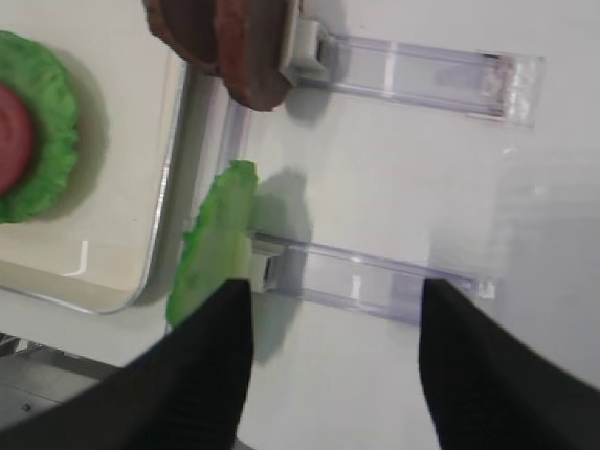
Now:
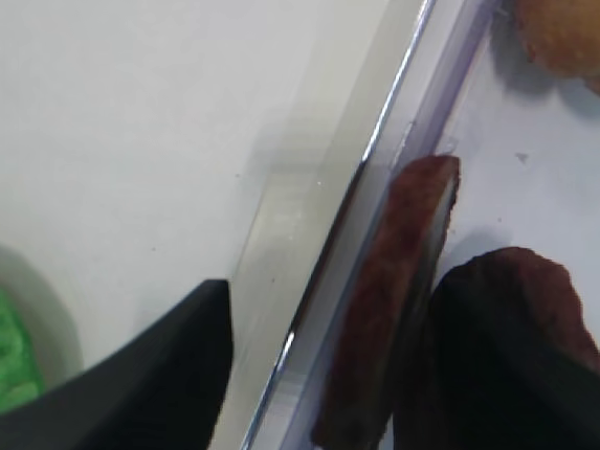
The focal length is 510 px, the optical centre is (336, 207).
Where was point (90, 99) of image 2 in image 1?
out of view
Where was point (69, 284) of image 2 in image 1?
[95, 61]
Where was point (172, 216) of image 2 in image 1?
[138, 13]
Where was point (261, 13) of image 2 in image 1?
out of view
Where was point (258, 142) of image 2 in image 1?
out of view
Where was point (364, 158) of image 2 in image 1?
out of view
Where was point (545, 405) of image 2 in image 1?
on the gripper
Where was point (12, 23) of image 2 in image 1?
out of view
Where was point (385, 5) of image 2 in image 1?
out of view
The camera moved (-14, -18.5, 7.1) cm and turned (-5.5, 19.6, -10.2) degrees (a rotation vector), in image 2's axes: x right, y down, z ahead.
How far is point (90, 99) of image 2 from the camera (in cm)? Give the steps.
In image 1: out of view, so can't triangulate
Depth ≈ 17.7 cm
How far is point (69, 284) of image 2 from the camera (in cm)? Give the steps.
In image 1: (95, 61)
Lens distortion: small
Corrected for the turn = (95, 61) rotated by (5.5, -19.6, 10.2) degrees = (-140, -115)
Disparity in y = -115 - 284 = -399 px
Pixels from centre = -115 - 207 = -322 px
Depth = (focal length × move down - pixels from centre × move ahead) / disparity = (510 × (-18.5) - (-322) × 7.1) / (-399) = (-9435 - (-2286.2)) / (-399) = -7148.8 / (-399) = 17.9 cm
